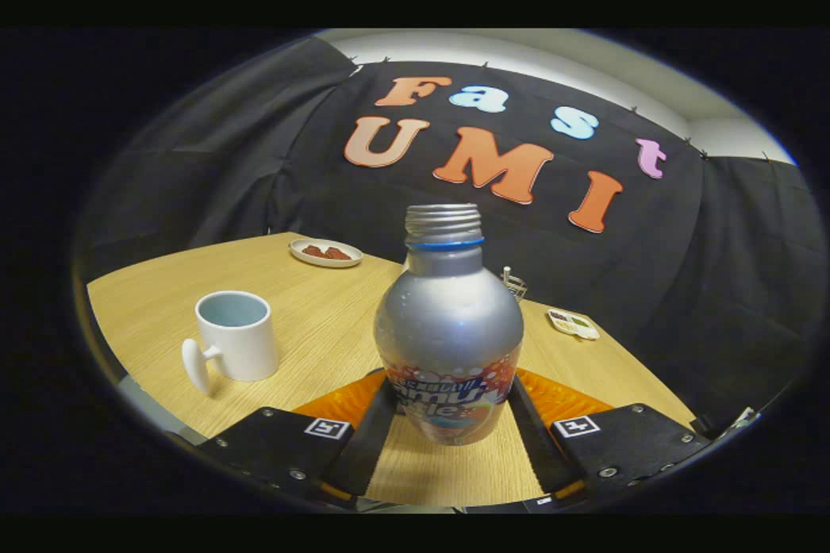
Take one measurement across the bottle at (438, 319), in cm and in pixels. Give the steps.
Real size ≈ 6.3 cm
Edge pixels: (378, 305), (522, 340)
Size in pixels = √((522 - 378)² + (340 - 305)²) = 148 px
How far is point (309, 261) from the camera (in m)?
0.61
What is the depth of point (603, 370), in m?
0.45
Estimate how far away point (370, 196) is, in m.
0.87
